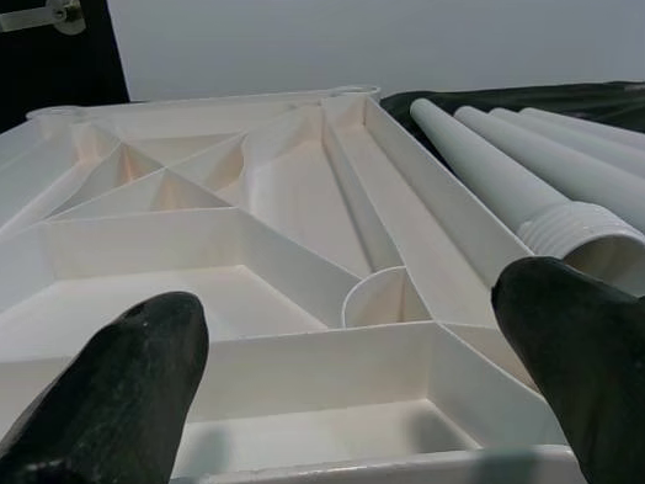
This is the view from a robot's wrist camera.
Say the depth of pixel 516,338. About 0.097 metres.
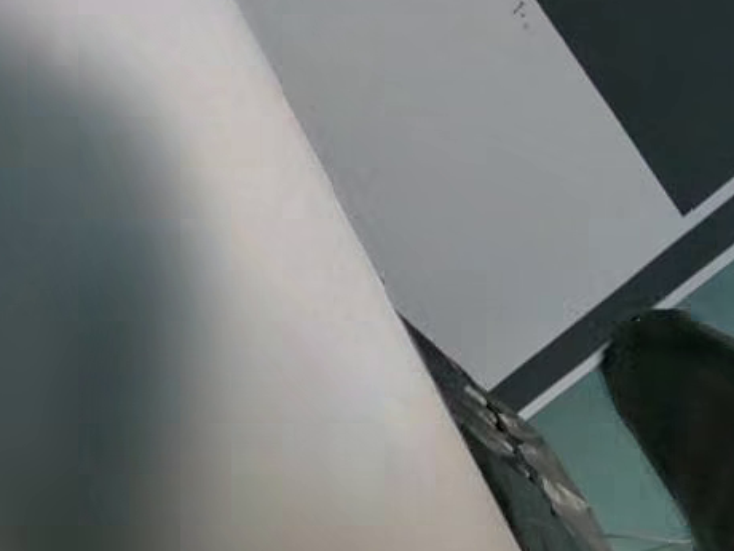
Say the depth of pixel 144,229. About 0.094 metres.
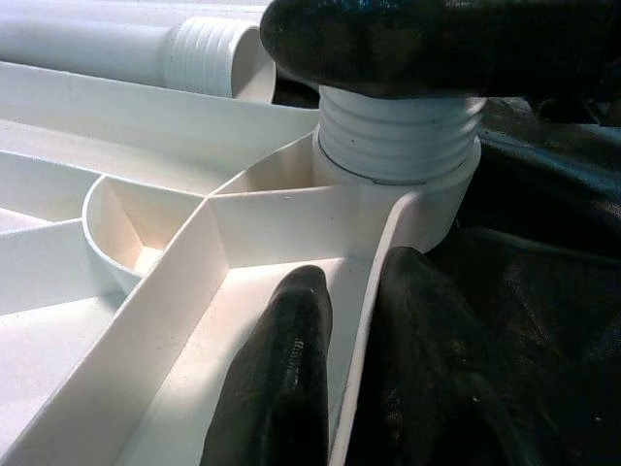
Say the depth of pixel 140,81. About 0.178 metres.
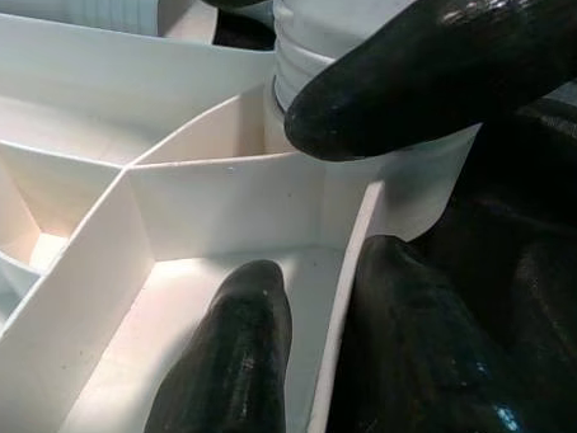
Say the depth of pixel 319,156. About 0.097 metres.
